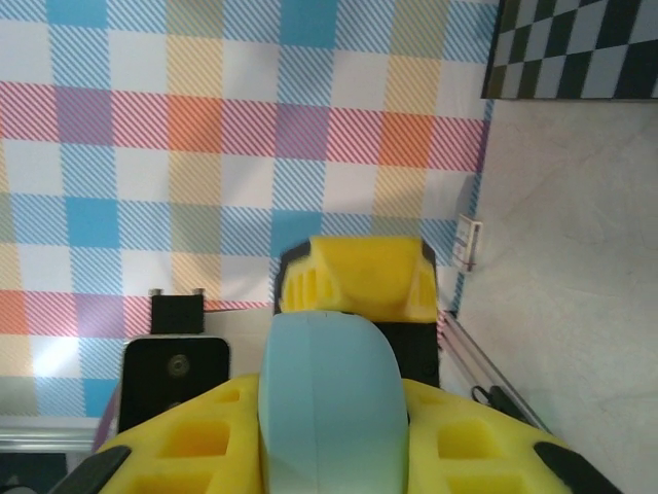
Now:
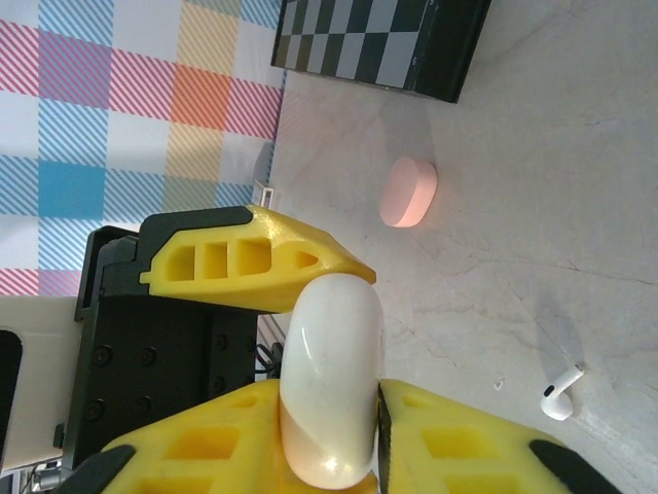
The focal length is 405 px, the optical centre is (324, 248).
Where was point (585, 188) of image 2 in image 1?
out of view
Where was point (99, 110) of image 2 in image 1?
[318, 162]
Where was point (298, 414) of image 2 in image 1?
moved
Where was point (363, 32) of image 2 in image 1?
[624, 44]
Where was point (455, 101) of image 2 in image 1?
out of view
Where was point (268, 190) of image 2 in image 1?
[477, 224]
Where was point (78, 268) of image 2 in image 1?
hidden
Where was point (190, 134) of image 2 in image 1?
[396, 175]
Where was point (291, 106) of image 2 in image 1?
[501, 136]
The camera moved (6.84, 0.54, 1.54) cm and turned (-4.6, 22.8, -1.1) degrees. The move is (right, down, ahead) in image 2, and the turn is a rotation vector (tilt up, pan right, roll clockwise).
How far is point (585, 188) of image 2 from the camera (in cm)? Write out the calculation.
In image 1: out of view, so can't triangulate
Depth by eye ≈ 22.1 cm
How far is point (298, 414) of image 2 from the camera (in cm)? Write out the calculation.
In image 1: it moved, so can't triangulate
Depth by eye ≈ 7.9 cm
